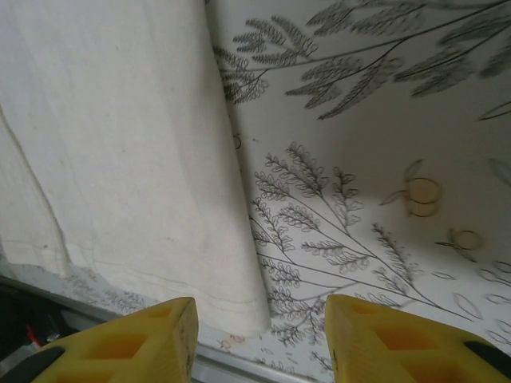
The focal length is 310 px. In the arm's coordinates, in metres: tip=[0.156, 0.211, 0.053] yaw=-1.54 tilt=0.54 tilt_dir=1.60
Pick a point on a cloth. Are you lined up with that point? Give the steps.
Cloth: at (112, 101)
Where the gripper would land: (312, 243)
Offset right in the picture ≈ -0.102 m
Offset up in the picture ≈ 0.049 m
Picture right, in the arm's axes = (cos(yaw), sin(yaw)) = (cos(-1.54), sin(-1.54)) = (0.031, -1.000)
Picture up, in the arm's axes = (-sin(yaw), cos(yaw)) = (1.000, 0.031)
Move = offset right · picture right + offset up · picture up = -0.102 · (0.031, -1.000) + 0.049 · (1.000, 0.031) = (0.046, 0.104) m
Goal = tip + move = (0.156, 0.211) + (0.046, 0.104) = (0.202, 0.315) m
Distance to move = √(0.046² + 0.104²) = 0.114 m
Lined up (within 0.02 m)? 0.114 ≥ 0.02, so no
